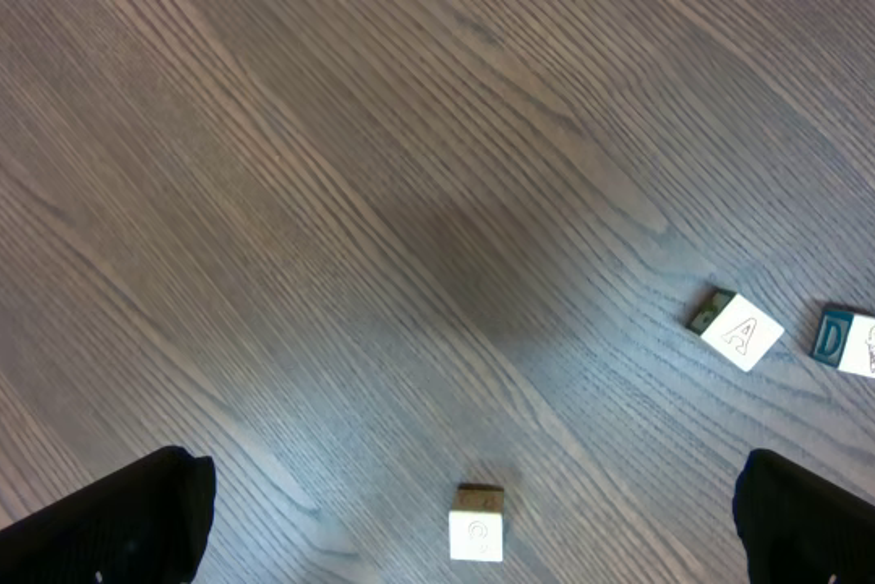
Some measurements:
> Along the approach axis only, how far from the fingertips to the stray cube located at (475,516), in cm? No need to be exact.
The stray cube located at (475,516): 14 centimetres.
> I need to point straight at the stray cube located at (475,516). How much left/right, how much up/down, in cm? No need to be exact.
About 1 centimetre to the right and 18 centimetres down.
